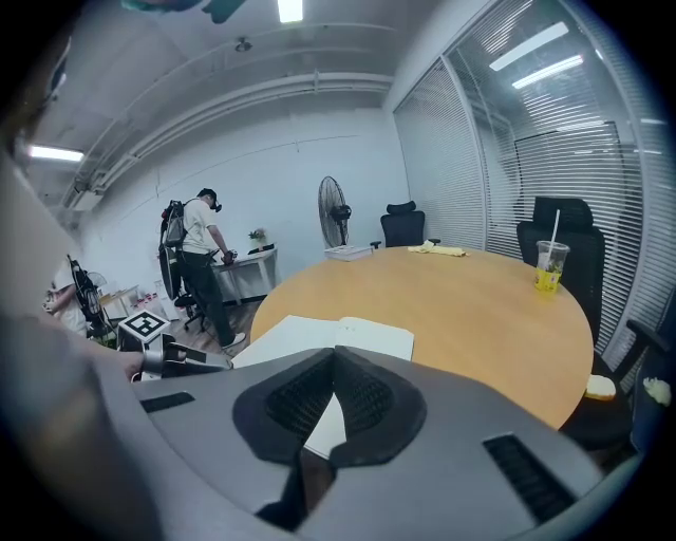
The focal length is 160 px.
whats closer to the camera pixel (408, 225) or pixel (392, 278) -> Pixel (392, 278).
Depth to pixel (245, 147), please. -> 5.7 ft.
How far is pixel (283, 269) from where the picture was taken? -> 7.3 ft.
